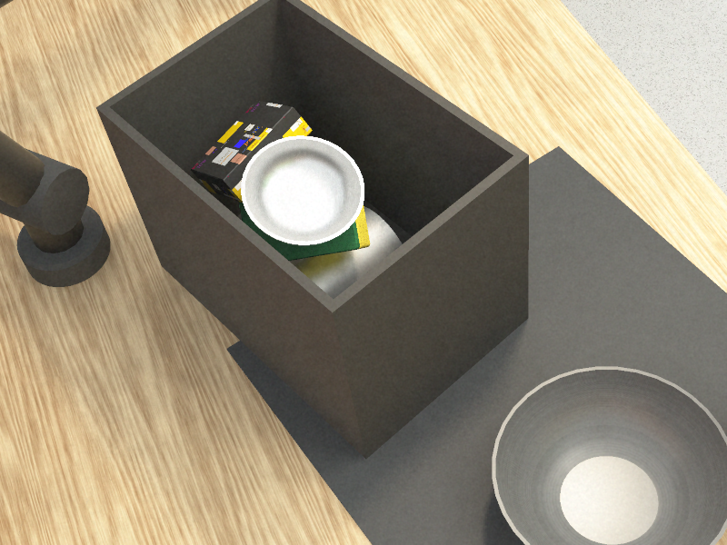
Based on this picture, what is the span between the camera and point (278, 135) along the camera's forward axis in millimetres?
1000

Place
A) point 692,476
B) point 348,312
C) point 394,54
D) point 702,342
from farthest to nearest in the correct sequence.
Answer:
1. point 394,54
2. point 702,342
3. point 692,476
4. point 348,312

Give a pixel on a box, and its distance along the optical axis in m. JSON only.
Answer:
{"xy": [245, 144], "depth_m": 1.004}

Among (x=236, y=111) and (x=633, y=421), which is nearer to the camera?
(x=633, y=421)

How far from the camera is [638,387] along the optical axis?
958 mm

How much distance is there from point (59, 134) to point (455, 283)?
21.93 inches

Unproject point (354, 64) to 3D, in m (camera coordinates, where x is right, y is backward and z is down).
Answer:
(-0.007, -1.001, -0.177)

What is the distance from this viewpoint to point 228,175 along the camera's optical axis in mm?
983

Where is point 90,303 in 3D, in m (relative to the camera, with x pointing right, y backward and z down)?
(-0.264, -1.131, 0.030)

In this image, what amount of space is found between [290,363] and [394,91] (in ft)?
0.807

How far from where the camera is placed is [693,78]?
244.6 centimetres

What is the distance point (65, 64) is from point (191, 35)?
5.79 inches

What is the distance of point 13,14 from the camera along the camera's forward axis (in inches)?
55.38

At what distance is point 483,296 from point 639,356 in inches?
6.37

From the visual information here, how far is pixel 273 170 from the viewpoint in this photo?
978 millimetres

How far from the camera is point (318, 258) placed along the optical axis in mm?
1040

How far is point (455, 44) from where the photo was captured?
1291mm

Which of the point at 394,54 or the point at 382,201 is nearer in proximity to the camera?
the point at 382,201
